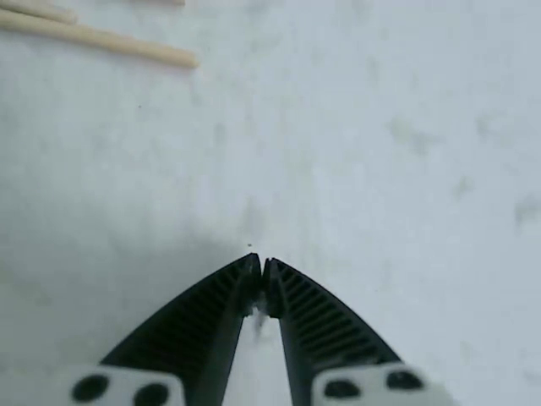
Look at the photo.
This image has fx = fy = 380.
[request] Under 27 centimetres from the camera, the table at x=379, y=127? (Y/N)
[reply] Y
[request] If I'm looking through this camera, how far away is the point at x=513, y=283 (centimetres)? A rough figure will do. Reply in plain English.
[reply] The point at x=513, y=283 appears at a camera distance of 19 centimetres.
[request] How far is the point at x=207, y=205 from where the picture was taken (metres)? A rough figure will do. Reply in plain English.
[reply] The point at x=207, y=205 lies at roughly 0.15 metres from the camera.
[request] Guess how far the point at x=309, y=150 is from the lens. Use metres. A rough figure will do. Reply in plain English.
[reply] In this image, the depth of the point at x=309, y=150 is roughly 0.17 metres.
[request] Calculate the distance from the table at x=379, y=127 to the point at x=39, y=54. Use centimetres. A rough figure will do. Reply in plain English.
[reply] A string stretched from the table at x=379, y=127 to the point at x=39, y=54 would measure 14 centimetres.
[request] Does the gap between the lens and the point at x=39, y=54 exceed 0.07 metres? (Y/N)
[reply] Y
